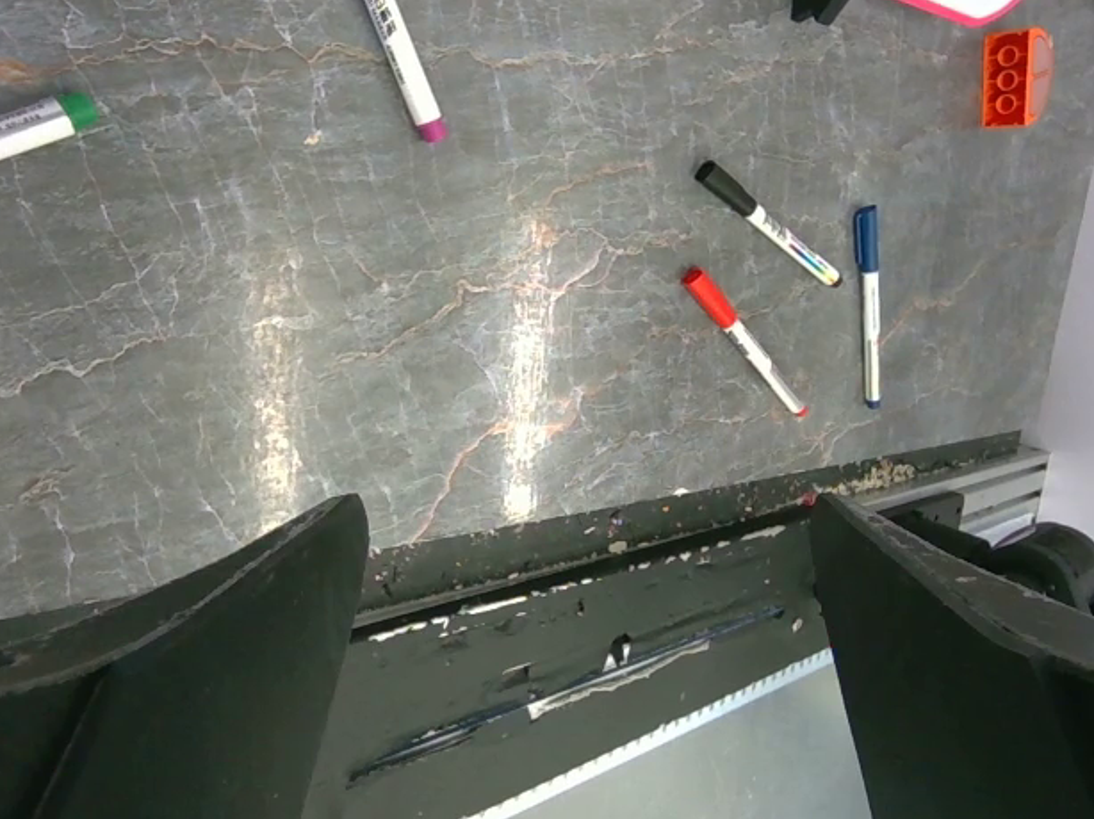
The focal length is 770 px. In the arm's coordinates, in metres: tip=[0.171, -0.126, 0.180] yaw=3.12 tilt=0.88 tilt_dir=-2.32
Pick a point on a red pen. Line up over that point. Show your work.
Red pen: pixel (702, 289)
Where the gripper would land: (288, 362)
Offset right in the picture ~ 0.210 m
Offset up in the picture ~ 0.012 m
Picture right, in the arm's axes = (cos(yaw), sin(yaw)) = (cos(3.12), sin(3.12)) = (-1.000, 0.022)
Picture up, in the arm's axes = (-sin(yaw), cos(yaw)) = (-0.022, -1.000)
Move = offset right * picture right + offset up * picture up = 0.210 * (-1.000, 0.022) + 0.012 * (-0.022, -1.000) = (-0.210, -0.007) m
Target = tip + move = (0.171, -0.126) + (-0.210, -0.007) = (-0.039, -0.133) m
Distance to move = sqrt((-0.210)**2 + (-0.007)**2) = 0.210 m
Lined up before the move (within 0.02 m)? 0.210 >= 0.02, so no
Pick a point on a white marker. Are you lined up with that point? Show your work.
White marker: pixel (865, 223)
Where the gripper would land: (288, 362)
Offset right in the picture ~ 0.358 m
Offset up in the picture ~ 0.043 m
Picture right, in the arm's axes = (cos(yaw), sin(yaw)) = (cos(3.12), sin(3.12)) = (-1.000, 0.022)
Picture up, in the arm's axes = (-sin(yaw), cos(yaw)) = (-0.022, -1.000)
Move = offset right * picture right + offset up * picture up = 0.358 * (-1.000, 0.022) + 0.043 * (-0.022, -1.000) = (-0.359, -0.035) m
Target = tip + move = (0.171, -0.126) + (-0.359, -0.035) = (-0.188, -0.161) m
Distance to move = sqrt((-0.359)**2 + (-0.035)**2) = 0.361 m
Lined up (within 0.02 m)? 0.361 >= 0.02, so no
